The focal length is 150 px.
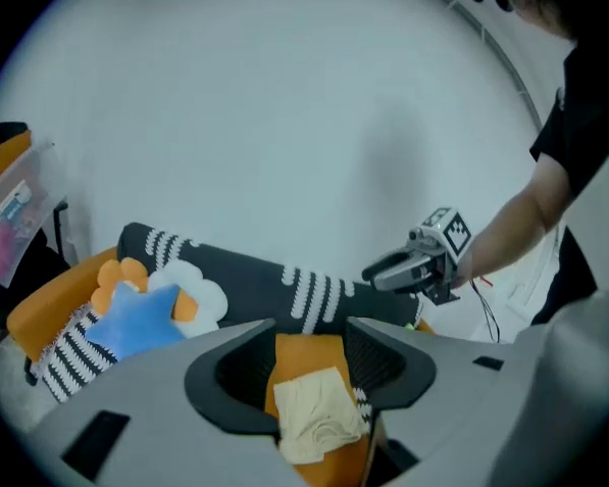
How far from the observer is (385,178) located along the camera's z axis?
546mm

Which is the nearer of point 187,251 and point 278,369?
point 278,369

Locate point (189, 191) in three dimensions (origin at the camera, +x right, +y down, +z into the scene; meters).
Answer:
(-0.455, -0.204, 0.511)

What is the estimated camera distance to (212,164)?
49.0 cm

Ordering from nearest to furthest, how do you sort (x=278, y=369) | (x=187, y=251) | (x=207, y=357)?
1. (x=207, y=357)
2. (x=278, y=369)
3. (x=187, y=251)

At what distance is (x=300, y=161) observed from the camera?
20.11 inches

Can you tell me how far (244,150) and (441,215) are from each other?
1.968ft

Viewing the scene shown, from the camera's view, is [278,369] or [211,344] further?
[278,369]

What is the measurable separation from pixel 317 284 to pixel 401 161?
24.32 inches

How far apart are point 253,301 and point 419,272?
56.1 cm

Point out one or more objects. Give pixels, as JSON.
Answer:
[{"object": "shorts", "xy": [315, 414]}]

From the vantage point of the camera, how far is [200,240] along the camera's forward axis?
0.574 meters

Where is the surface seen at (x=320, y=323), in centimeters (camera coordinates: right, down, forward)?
(6.8, 33.9, 60.9)

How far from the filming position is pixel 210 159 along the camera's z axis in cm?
48.3

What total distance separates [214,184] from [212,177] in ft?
0.093

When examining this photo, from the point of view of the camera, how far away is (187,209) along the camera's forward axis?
0.533 meters

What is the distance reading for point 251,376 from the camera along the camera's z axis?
8.0 centimetres

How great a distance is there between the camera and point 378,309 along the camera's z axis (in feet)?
2.106
